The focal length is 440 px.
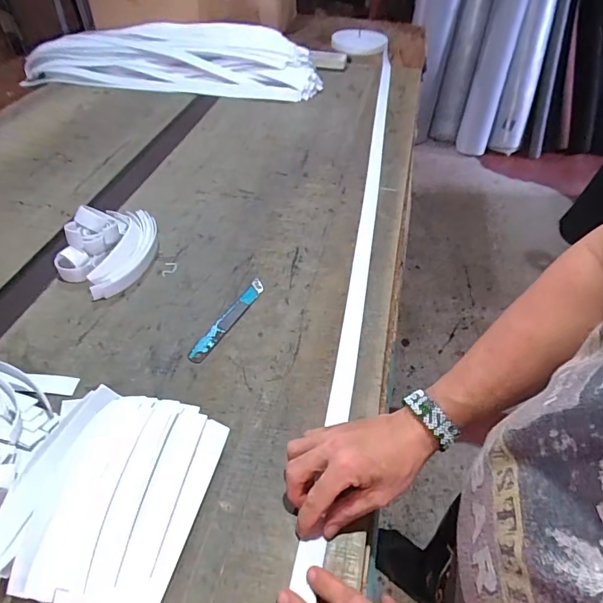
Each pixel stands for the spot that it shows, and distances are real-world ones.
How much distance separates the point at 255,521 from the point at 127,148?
2.848 feet

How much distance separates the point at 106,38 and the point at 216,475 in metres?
1.315

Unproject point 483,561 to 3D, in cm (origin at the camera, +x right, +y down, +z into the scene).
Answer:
(12.1, 17.2, 29.2)

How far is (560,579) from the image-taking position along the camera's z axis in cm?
23.1

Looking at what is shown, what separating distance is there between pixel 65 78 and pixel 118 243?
876 mm

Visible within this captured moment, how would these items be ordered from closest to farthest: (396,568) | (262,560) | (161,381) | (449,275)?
1. (262,560)
2. (161,381)
3. (396,568)
4. (449,275)

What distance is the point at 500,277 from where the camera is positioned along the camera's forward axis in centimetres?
188.0

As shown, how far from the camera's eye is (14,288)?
2.179ft

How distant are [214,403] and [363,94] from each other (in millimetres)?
1008

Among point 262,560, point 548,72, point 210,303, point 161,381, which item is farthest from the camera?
point 548,72

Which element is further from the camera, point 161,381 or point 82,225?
point 82,225

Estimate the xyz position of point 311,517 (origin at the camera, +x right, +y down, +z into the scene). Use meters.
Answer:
(0.009, 0.196, 0.400)

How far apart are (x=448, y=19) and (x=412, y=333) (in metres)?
1.519

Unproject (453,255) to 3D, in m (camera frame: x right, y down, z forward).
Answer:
(0.674, -0.203, 1.948)

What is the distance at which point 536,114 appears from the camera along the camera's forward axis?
2423mm

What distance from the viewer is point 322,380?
0.544 m

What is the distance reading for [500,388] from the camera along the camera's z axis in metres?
0.392

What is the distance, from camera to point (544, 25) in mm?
2225

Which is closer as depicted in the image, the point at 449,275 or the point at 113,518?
the point at 113,518

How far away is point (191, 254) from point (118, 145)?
1.493ft

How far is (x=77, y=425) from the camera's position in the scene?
46.7cm

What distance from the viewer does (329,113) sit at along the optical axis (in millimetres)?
1079

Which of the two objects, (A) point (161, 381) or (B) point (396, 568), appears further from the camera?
(B) point (396, 568)
